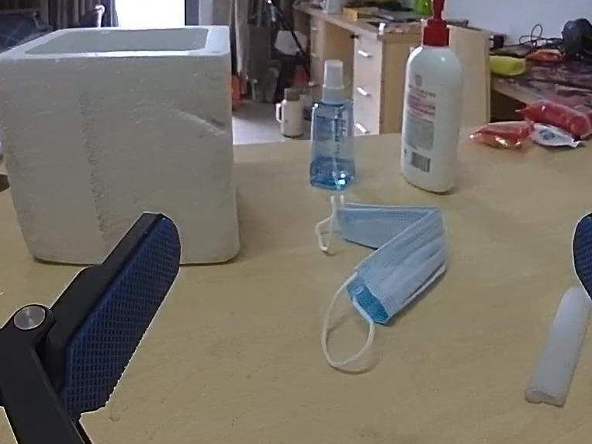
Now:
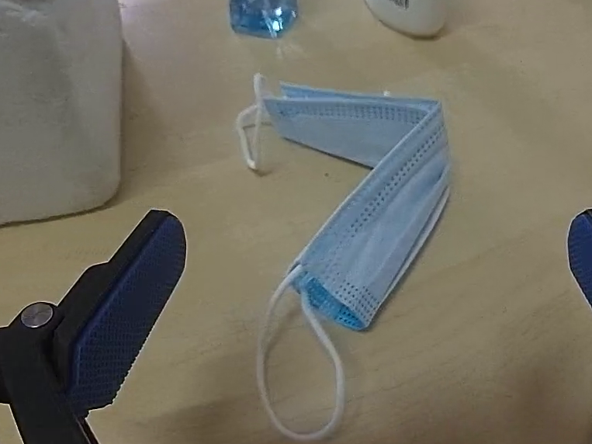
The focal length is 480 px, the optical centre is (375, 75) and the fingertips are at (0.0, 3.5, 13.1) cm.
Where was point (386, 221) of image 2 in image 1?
[405, 265]
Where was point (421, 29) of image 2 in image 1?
[437, 187]
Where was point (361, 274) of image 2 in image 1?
[387, 287]
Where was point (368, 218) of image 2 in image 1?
[394, 260]
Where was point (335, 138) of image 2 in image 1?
[378, 235]
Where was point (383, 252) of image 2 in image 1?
[402, 279]
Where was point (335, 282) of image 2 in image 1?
[371, 286]
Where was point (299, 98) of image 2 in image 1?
[357, 209]
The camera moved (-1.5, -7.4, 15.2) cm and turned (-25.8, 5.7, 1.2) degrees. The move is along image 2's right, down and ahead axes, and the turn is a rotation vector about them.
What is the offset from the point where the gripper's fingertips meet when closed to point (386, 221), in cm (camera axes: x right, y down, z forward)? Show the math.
Match in image 1: (405, 265)
Lens distortion: too large to triangulate
Estimated depth ≈ 18.0 cm
Right of the camera ≈ 0.4 cm
Down from the camera ≈ 5.7 cm
Offset = (right, down, depth) - fingertips = (0.4, 5.7, 18.0) - (0.0, 3.5, 13.1) = (0.4, 2.2, 4.9) cm
Is that point where the fingertips would close? no
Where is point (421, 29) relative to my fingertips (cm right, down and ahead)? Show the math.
Match in image 1: (437, 187)
Lens distortion: too large to triangulate
Estimated depth ≈ 32.4 cm
Right of the camera = (x - centre x) · depth / focal length = (421 - 375) · 32.4 / 480 = 3.1 cm
Down from the camera = (y - centre y) · depth / focal length = (29 - 75) · 32.4 / 480 = -3.1 cm
Offset = (right, down, depth) - fingertips = (3.1, -3.1, 32.4) - (0.0, 3.5, 13.1) = (3.1, -6.6, 19.3) cm
Is that point where the fingertips would close? no
